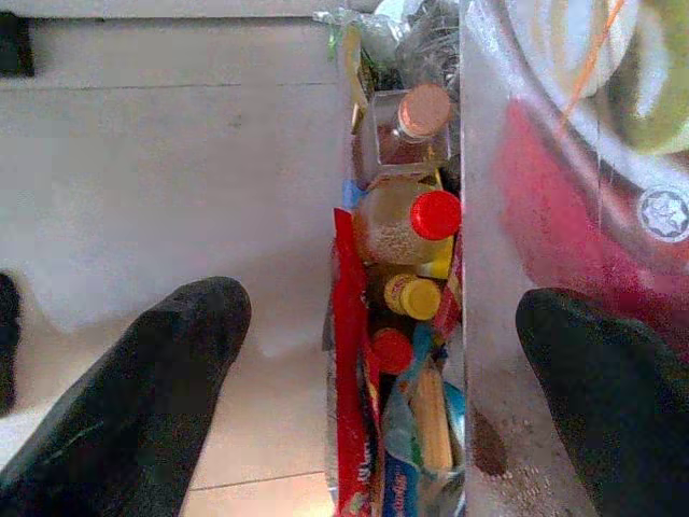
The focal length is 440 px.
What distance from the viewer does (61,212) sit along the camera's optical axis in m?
0.600

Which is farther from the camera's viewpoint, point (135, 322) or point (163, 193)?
point (163, 193)

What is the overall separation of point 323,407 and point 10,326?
17.72 inches

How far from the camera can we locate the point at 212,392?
87 millimetres

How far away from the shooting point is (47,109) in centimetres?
59.6

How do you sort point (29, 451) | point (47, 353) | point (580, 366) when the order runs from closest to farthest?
point (29, 451)
point (580, 366)
point (47, 353)

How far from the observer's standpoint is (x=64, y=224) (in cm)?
60.0

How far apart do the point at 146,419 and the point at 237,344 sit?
4.1 cm

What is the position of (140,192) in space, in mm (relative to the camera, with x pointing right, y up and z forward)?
(-291, 87, 614)

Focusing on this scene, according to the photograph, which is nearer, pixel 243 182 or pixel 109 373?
pixel 109 373

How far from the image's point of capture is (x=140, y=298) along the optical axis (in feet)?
2.017

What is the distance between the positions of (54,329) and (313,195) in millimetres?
407

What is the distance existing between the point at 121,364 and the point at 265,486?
67.4cm

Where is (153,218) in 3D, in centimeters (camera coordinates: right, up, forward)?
(-27.3, 5.1, 61.7)

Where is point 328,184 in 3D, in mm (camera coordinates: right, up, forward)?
(-25, 104, 655)

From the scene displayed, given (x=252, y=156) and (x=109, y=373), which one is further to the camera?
(x=252, y=156)

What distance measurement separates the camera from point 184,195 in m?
0.623

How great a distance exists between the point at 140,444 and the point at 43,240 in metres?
0.665

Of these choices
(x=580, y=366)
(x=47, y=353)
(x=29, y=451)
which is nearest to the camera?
(x=29, y=451)

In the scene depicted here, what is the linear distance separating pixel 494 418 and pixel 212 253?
57.4 cm

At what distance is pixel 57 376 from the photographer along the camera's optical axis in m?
0.597

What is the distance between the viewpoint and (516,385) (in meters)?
0.104

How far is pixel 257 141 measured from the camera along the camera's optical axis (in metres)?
0.638
